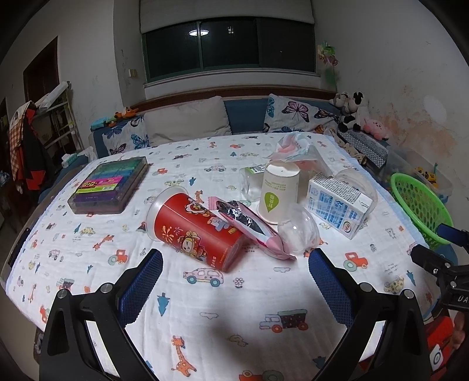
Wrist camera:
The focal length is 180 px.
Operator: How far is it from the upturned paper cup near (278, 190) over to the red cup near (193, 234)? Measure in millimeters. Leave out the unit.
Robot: 133
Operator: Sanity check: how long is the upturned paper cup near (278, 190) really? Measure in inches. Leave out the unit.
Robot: 4.0
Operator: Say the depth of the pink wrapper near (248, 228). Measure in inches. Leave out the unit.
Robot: 8.0
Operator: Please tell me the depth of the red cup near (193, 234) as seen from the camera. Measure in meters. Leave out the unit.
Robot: 0.205
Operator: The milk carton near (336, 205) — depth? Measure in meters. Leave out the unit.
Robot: 0.244
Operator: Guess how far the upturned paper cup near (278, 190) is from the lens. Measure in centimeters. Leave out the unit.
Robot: 25.3
